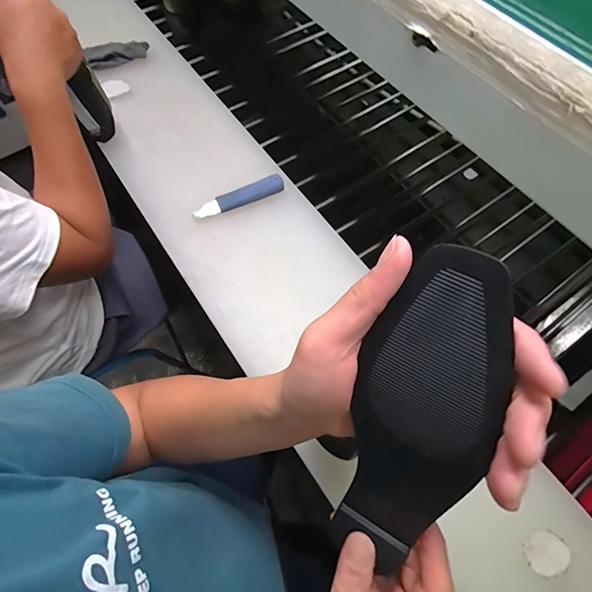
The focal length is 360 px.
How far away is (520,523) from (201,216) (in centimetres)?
59.6

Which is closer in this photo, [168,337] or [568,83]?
[568,83]

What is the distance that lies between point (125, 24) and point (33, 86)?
423 millimetres

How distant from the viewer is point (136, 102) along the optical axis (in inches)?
27.63

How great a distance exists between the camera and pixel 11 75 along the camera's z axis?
1.337 feet

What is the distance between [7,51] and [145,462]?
468mm

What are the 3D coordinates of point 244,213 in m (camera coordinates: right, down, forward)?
(-0.085, -0.137, 0.594)

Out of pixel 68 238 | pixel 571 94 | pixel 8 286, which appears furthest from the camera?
pixel 68 238

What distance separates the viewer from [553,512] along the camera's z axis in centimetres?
41.4

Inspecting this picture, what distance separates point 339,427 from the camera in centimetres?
23.4

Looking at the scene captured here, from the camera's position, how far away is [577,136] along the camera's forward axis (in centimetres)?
25.6

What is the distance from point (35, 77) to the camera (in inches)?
16.78

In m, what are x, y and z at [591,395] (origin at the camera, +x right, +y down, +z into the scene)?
(0.401, 0.135, 0.487)

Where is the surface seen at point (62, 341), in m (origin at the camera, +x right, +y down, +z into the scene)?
(-0.380, 0.073, 0.585)

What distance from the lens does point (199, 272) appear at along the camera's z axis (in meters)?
0.555

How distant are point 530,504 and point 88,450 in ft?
1.546

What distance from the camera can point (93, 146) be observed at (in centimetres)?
63.3

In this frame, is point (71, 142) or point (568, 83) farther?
point (71, 142)

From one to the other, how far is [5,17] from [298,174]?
1.470ft

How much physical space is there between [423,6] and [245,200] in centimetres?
36.0

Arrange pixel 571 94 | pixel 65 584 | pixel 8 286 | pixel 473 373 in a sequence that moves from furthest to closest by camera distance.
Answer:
pixel 8 286 → pixel 571 94 → pixel 65 584 → pixel 473 373

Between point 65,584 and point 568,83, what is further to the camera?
point 568,83

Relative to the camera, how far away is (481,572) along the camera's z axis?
411 millimetres
